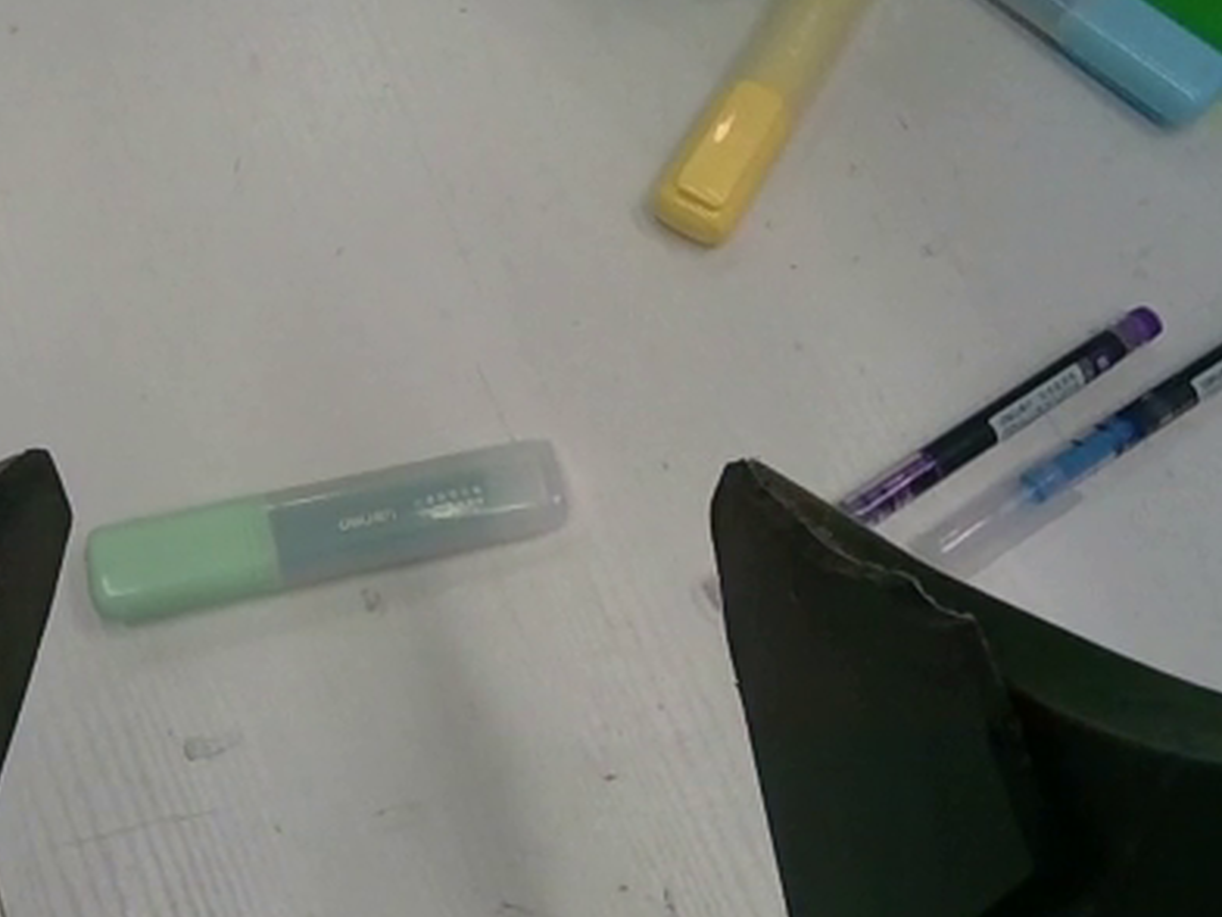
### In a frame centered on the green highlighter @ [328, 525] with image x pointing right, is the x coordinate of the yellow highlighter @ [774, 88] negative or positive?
Positive.

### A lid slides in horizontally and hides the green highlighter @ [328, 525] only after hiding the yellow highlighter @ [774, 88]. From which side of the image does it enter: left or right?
Right.

